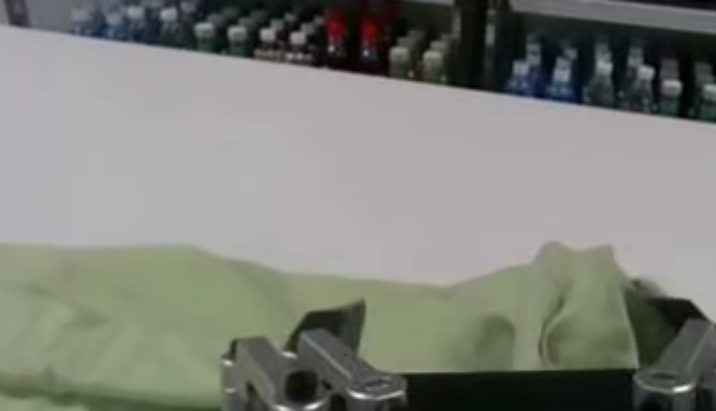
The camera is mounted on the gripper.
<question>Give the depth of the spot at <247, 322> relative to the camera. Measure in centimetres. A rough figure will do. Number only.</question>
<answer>36</answer>
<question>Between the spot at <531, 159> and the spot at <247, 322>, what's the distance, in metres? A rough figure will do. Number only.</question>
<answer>0.25</answer>
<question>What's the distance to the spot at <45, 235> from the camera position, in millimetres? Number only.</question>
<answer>434</answer>
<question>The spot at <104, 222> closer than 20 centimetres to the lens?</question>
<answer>No</answer>
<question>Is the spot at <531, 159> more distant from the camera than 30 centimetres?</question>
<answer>Yes</answer>
